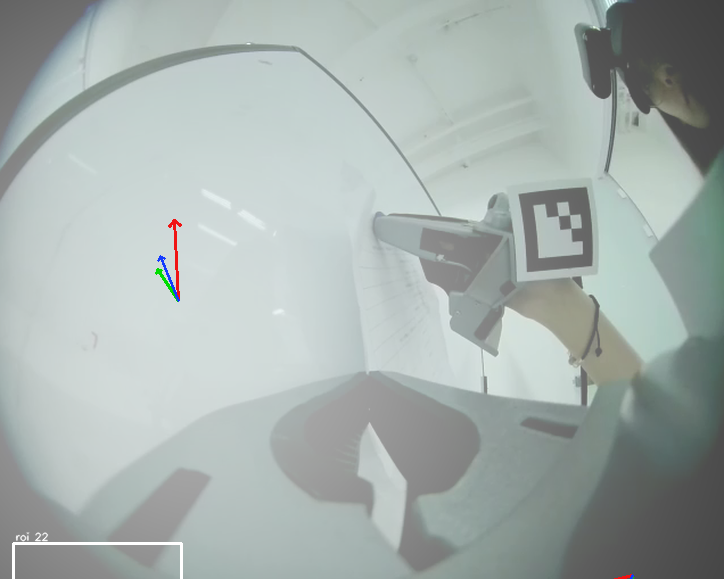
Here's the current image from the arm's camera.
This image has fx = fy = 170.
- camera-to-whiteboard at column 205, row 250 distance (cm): 7
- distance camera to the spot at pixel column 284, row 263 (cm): 10
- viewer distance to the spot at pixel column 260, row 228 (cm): 9
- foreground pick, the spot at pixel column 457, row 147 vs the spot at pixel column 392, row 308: spot at pixel column 392, row 308
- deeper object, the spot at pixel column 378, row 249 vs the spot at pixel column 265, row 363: spot at pixel column 378, row 249
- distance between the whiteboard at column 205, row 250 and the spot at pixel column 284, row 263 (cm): 5
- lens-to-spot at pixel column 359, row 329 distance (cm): 14
